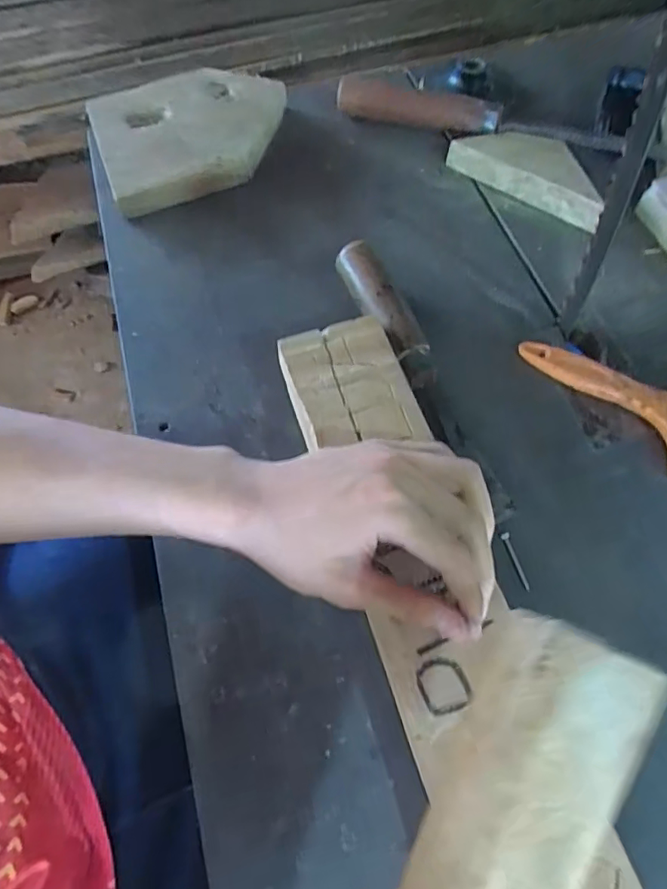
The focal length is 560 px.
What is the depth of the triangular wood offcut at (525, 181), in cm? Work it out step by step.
Opposite edges: (451, 141), (603, 210)
True size ≈ 14.3 cm
Size in pixels = √((603 − 451)² + (210 − 141)²) = 167 px
Distance = focal length × true size / size in pixels = 560 × 14.3 / 167 = 48.0 cm
